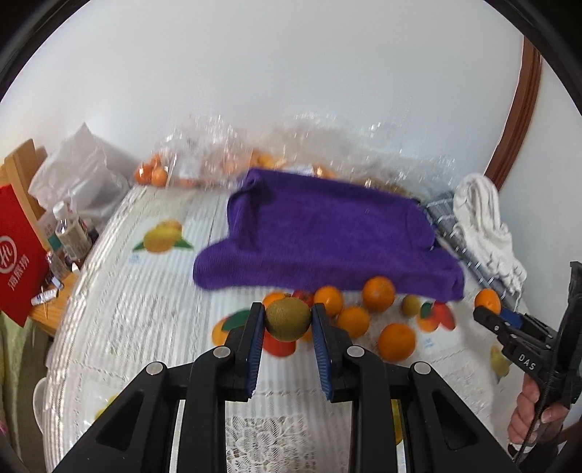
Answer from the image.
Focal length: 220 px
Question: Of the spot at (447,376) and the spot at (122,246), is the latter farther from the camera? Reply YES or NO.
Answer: YES

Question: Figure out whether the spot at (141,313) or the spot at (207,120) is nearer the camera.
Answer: the spot at (141,313)

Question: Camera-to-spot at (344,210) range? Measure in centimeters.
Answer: 37.8 centimetres

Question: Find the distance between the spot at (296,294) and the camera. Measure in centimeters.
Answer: 22.9 centimetres

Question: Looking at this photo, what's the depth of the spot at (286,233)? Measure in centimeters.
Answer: 31.0 centimetres

